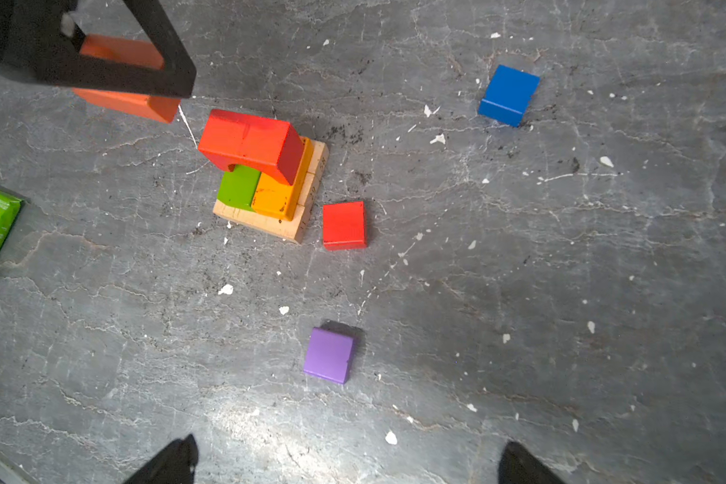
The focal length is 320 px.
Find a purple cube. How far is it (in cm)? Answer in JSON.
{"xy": [329, 354], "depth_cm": 21.7}
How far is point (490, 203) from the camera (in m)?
0.228
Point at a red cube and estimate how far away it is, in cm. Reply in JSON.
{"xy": [343, 224], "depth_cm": 23.1}
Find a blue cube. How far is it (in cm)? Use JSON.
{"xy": [508, 94], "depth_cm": 22.4}
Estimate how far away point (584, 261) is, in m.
0.209
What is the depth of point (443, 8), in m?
0.263
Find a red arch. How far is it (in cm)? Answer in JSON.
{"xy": [249, 141], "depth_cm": 20.8}
